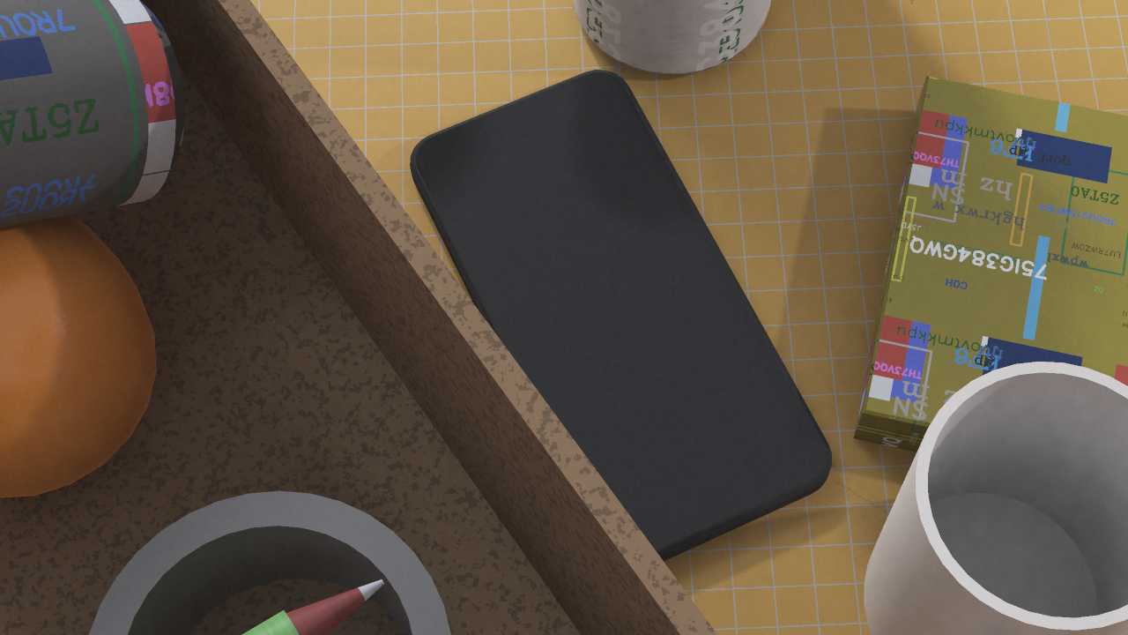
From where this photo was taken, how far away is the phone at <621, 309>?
58.8 cm.
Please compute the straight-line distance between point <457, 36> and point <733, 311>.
13.5 cm.
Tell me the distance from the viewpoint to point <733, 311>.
58.7 cm.
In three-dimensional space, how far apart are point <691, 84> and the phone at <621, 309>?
8.8 cm.
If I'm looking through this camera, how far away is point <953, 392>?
56.0 cm.
